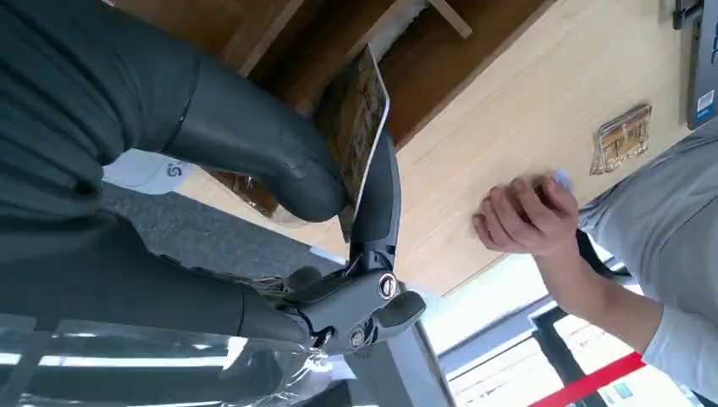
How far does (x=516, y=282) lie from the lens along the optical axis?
2663 mm

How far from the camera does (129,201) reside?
1.19m

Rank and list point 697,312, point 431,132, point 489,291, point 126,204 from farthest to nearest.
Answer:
point 489,291 → point 126,204 → point 697,312 → point 431,132

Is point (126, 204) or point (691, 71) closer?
point (691, 71)

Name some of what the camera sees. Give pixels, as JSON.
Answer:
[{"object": "patterned card", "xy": [361, 126]}]

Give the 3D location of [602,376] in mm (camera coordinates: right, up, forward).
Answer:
(787, -548, 1175)

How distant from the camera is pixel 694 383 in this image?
58.6 centimetres

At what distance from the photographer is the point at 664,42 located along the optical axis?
1.094 feet

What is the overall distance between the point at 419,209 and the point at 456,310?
2484 millimetres

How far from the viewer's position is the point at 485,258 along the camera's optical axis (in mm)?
543

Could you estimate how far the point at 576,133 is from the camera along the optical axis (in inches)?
15.54

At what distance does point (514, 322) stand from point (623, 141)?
3102 mm

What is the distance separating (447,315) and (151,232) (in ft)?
6.81

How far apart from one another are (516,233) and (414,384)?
913 millimetres

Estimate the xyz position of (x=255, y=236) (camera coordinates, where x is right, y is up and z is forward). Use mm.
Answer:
(-422, -119, 1483)

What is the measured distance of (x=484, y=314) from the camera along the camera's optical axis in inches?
115.01

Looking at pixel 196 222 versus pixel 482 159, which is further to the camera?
pixel 196 222

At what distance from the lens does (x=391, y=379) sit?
1.16m
